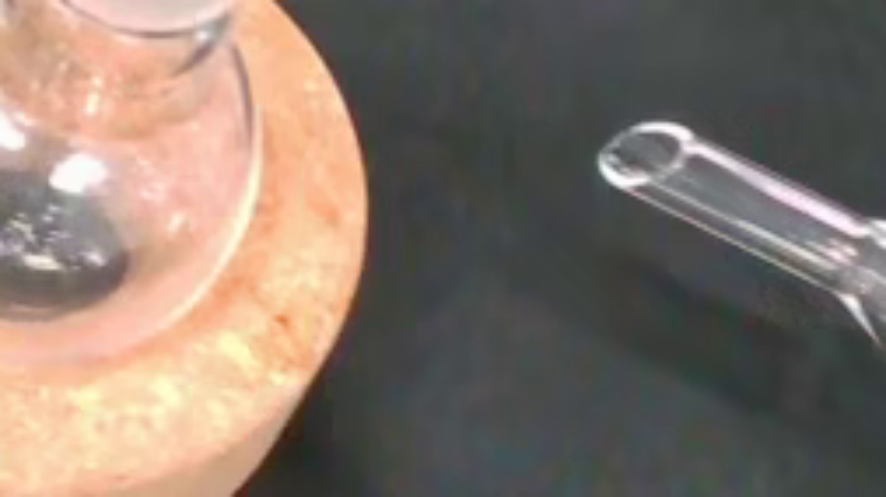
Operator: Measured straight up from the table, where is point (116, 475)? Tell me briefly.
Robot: It's 2.8cm up.
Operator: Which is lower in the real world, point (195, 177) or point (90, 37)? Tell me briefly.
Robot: It's point (195, 177).
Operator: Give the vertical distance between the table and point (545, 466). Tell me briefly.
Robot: Its height is 0.0cm.
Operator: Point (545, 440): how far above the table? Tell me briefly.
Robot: It's 0.0cm up.
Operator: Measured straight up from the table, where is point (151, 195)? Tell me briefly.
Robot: Its height is 4.1cm.
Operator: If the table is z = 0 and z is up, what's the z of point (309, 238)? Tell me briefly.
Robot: It's 3.0cm up.
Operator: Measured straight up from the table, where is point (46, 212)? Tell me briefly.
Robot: Its height is 3.8cm.
